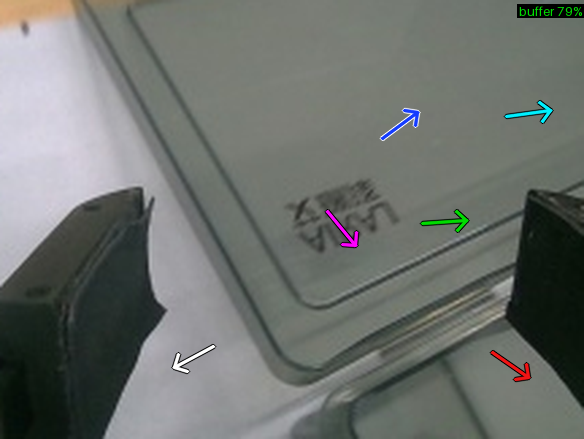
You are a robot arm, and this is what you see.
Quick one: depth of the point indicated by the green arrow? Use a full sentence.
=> The point indicated by the green arrow is at a depth of 18 centimetres.
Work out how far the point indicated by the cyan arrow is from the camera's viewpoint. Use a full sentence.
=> The point indicated by the cyan arrow has a depth from the camera of 21 centimetres.
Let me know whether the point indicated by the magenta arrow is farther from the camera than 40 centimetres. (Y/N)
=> N
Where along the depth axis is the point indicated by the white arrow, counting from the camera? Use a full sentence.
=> From the lens, the point indicated by the white arrow is about 14 centimetres away.
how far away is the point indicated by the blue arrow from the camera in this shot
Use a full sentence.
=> Measured from the camera, the point indicated by the blue arrow is 19 centimetres away.
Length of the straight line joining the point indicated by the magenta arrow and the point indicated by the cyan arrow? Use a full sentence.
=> The straight-line distance between the point indicated by the magenta arrow and the point indicated by the cyan arrow is 9 centimetres.
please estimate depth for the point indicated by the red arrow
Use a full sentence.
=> From where the picture was taken, the point indicated by the red arrow is about 16 centimetres away.
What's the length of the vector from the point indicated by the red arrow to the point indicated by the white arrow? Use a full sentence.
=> A straight line from the point indicated by the red arrow to the point indicated by the white arrow would be 10 centimetres long.
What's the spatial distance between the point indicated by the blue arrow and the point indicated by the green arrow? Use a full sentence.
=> Measured point to point, the point indicated by the blue arrow and the point indicated by the green arrow are 4 centimetres apart.
